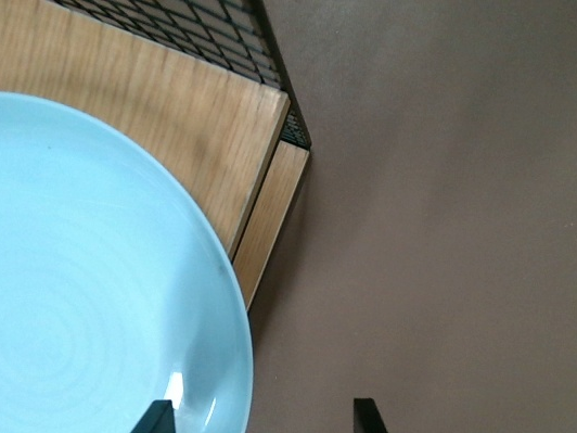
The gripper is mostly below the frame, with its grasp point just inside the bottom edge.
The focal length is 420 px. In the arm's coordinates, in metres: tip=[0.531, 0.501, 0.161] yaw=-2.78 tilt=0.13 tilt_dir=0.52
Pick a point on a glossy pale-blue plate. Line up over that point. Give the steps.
Glossy pale-blue plate: at (61, 305)
Where the gripper would land: (263, 415)
Error right in the image ≈ -0.076 m
Error up in the image ≈ 0.045 m
Image right, in the arm's axes = (cos(yaw), sin(yaw)) = (cos(-2.78), sin(-2.78)) = (-0.935, -0.354)
Image up, in the arm's axes = (-sin(yaw), cos(yaw)) = (0.354, -0.935)
Move = error right × image right + error up × image up = -0.076 × (-0.935, -0.354) + 0.045 × (0.354, -0.935) = (0.087, -0.015) m
Goal = tip + move = (0.531, 0.501) + (0.087, -0.015) = (0.618, 0.486) m
Distance to move = √(0.087² + (-0.015)²) = 0.088 m
Lined up before the move (within 0.02 m)? 0.088 ≥ 0.02, so no
